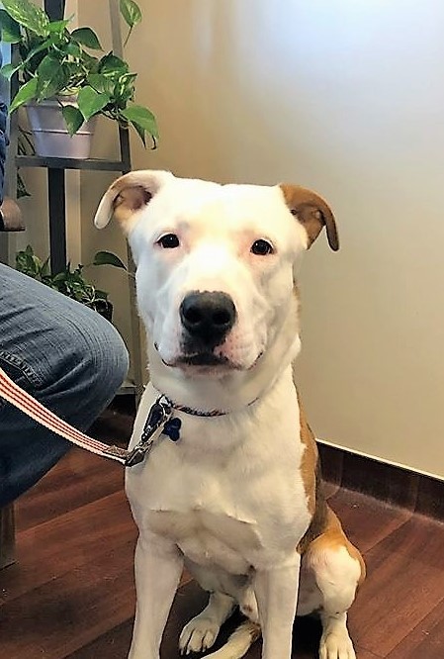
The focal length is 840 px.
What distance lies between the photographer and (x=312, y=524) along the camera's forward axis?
135cm

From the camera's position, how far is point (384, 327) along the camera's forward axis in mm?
2029

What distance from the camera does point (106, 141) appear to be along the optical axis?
257cm

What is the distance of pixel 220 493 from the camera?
3.88 feet

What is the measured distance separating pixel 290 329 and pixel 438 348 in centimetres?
85

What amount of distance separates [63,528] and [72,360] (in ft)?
2.32

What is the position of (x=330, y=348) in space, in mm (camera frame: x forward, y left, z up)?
(2139, -278, -49)

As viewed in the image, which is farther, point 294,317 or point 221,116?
point 221,116

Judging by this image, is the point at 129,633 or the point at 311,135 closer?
the point at 129,633

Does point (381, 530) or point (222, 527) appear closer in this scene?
point (222, 527)

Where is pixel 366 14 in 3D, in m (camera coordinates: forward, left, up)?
(1.91, -0.33, 0.72)

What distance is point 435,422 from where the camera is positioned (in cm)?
199

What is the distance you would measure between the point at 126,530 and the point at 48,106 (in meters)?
1.10

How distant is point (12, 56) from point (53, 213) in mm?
512

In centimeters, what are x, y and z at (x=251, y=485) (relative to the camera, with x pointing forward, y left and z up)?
(119, -4, -22)

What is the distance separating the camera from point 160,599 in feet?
4.19

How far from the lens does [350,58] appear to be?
6.42ft

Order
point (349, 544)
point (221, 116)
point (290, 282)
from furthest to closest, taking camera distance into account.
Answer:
point (221, 116), point (349, 544), point (290, 282)

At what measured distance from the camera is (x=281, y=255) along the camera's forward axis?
112 cm

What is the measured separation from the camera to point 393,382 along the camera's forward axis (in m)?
2.04

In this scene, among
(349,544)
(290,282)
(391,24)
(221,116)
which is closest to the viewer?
(290,282)

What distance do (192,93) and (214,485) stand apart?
55.9 inches

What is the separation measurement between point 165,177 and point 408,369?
1.01 metres
